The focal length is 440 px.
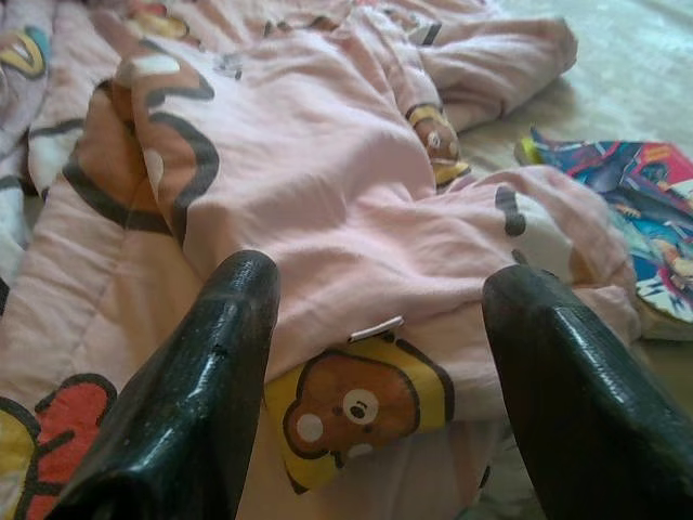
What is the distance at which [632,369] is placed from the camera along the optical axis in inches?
2.41

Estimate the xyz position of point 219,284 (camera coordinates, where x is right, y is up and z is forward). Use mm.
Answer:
(-25, -4, 85)

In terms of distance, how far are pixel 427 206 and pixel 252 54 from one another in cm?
22.2

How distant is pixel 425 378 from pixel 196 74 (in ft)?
0.78

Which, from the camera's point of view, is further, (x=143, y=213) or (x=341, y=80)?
(x=341, y=80)

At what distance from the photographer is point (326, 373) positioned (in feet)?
0.54

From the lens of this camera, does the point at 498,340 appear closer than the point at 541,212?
Yes

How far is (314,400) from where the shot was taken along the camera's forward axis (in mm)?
161

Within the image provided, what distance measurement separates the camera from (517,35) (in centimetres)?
43.0

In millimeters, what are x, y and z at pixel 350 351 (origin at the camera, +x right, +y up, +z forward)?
(1, -34, 169)

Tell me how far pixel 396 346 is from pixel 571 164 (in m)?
0.27

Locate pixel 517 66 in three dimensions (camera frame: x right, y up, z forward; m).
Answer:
(0.162, 0.187, 0.408)

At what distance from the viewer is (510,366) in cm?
8.9

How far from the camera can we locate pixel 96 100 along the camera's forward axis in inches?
10.46

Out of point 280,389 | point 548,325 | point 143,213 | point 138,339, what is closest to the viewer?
point 548,325

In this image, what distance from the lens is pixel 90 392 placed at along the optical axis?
0.17 m

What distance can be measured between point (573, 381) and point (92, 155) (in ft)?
0.83

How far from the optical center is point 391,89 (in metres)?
0.34

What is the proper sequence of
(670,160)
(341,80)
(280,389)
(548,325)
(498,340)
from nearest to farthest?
(548,325) → (498,340) → (280,389) → (341,80) → (670,160)

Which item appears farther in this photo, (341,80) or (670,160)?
(670,160)

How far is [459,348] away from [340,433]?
5.7 cm

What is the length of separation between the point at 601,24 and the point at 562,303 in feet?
2.67

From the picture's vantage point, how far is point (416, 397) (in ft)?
0.54
